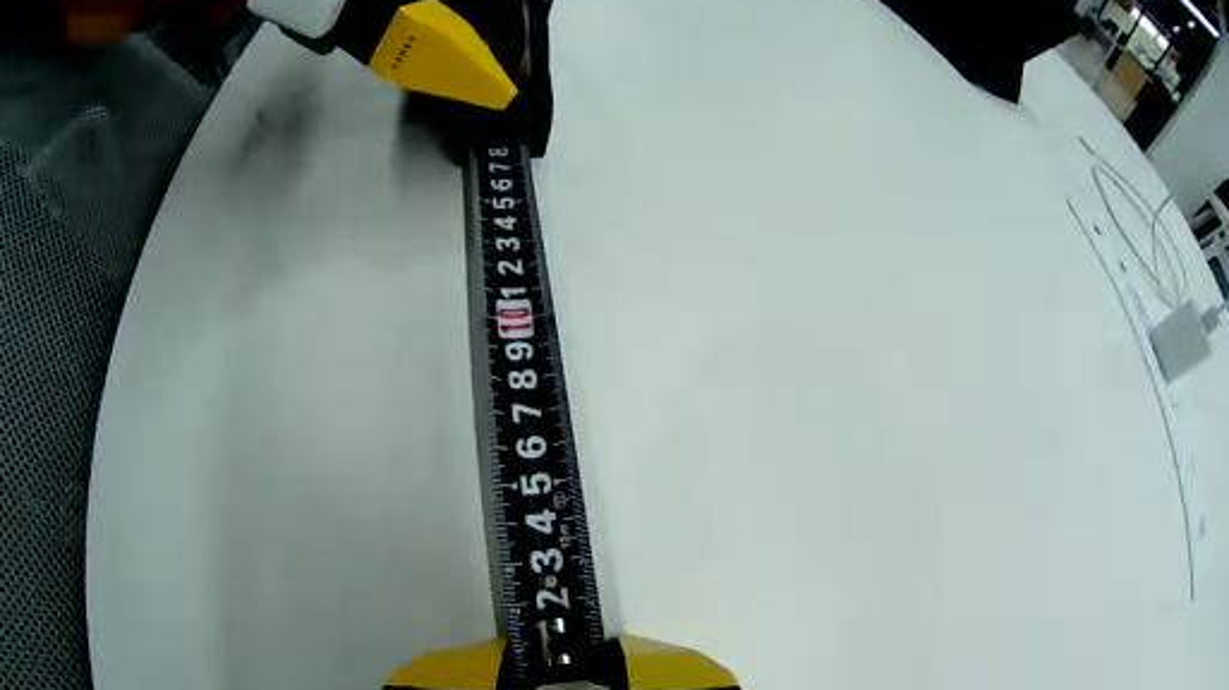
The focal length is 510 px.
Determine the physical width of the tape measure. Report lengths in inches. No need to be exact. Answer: 1 inch
